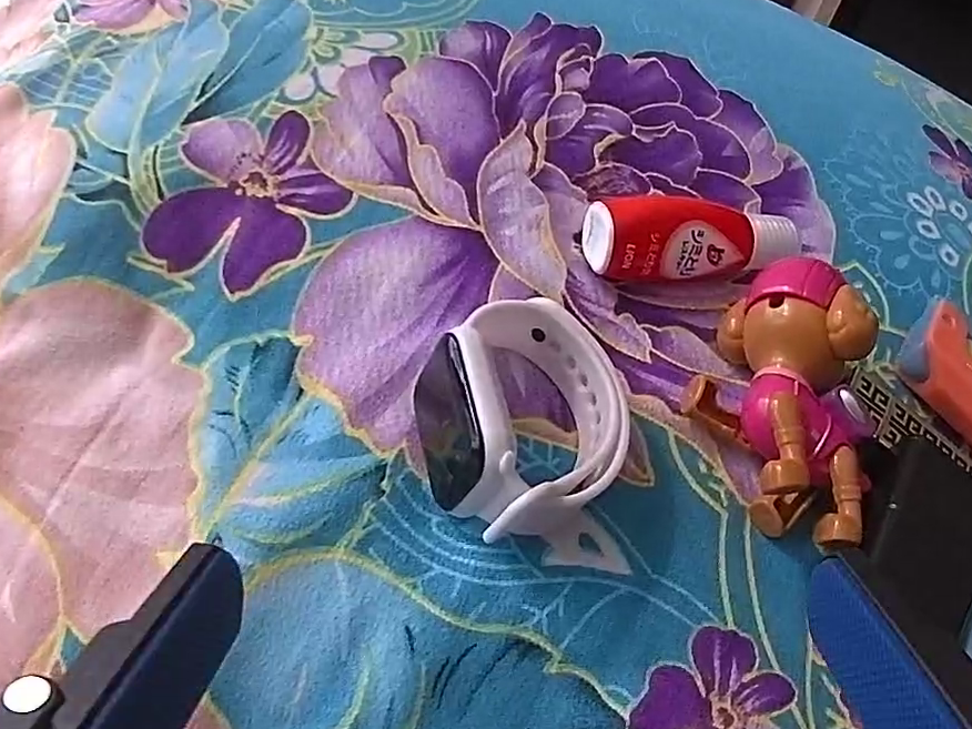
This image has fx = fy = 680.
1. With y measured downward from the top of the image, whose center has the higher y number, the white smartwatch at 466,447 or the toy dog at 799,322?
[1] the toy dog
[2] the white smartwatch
[2]
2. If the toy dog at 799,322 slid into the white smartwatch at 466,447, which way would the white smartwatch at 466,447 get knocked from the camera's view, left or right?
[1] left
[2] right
[1]
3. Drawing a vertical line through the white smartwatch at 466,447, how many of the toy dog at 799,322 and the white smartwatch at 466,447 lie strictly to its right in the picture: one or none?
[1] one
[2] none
[1]
